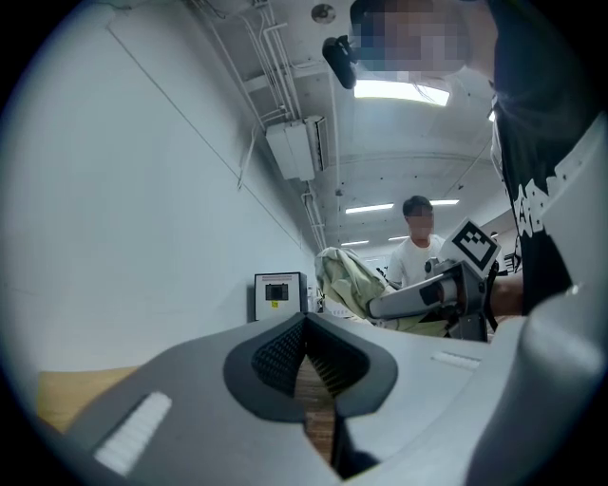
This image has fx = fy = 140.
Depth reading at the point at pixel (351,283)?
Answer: Approx. 0.22 m
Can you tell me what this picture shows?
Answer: It is a fisheye view over a gripper's dark, ridged jaws in a white-walled room, with two people nearby.
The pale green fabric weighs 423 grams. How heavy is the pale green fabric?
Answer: The pale green fabric weighs 423 grams.
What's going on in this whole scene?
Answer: A wide, curved view looks past a grey gripper with black ridged jaws into a room with white walls and bright ceiling lights. One person in dark clothing stands close on the right, and another in a white top is further back. Between them and the wall are a pale green piece of fabric, another grey device with a black-and-white square marker, and a box-like object.
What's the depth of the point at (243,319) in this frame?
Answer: Approx. 1.11 m
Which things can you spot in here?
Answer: Gripper jaws, two people, square marker, pale green fabric, box-like object, ceiling lights, pipes, white wall
